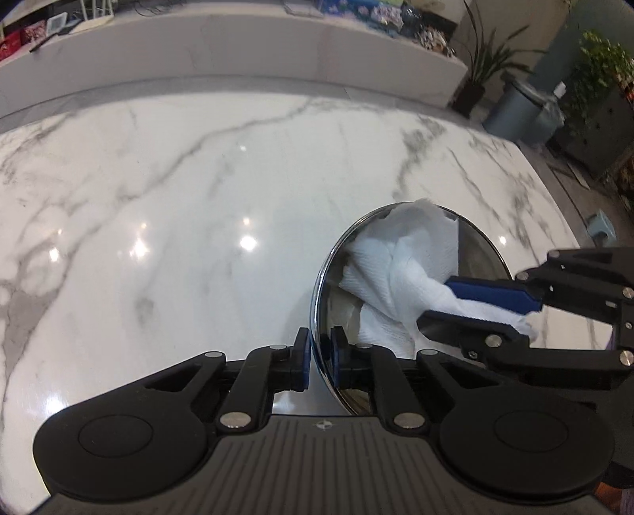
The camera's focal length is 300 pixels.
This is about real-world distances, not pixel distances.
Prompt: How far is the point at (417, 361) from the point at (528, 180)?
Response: In the real scene, the point at (417, 361) and the point at (528, 180) are separated by 0.508 metres, point to point.

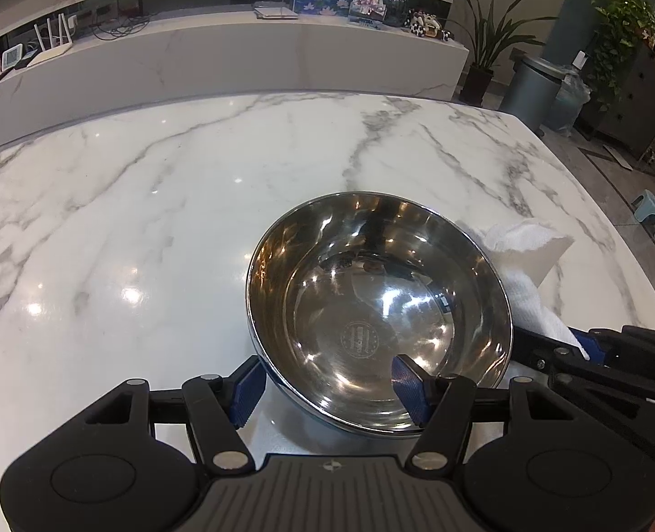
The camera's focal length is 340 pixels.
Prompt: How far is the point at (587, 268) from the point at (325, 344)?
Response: In the real scene, the point at (587, 268) and the point at (325, 344) are separated by 0.323 metres, point to point.

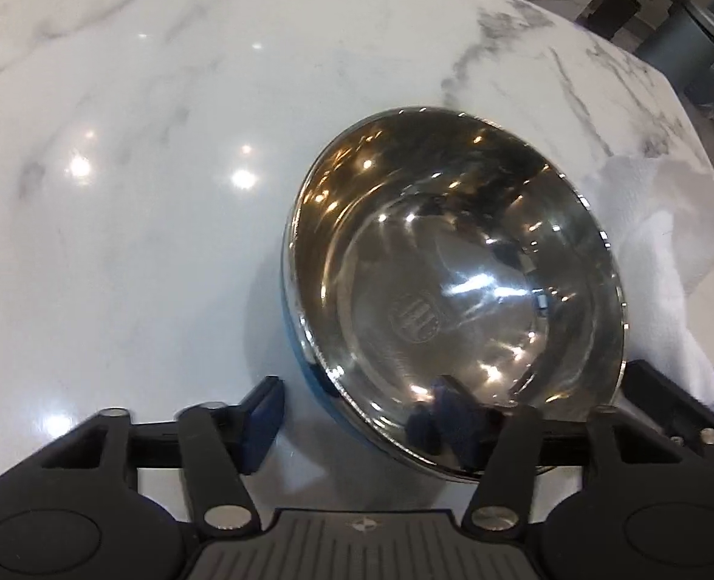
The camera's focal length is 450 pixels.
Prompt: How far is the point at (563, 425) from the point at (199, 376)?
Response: In the real scene, the point at (563, 425) and the point at (199, 376) are separated by 0.128 metres, point to point.

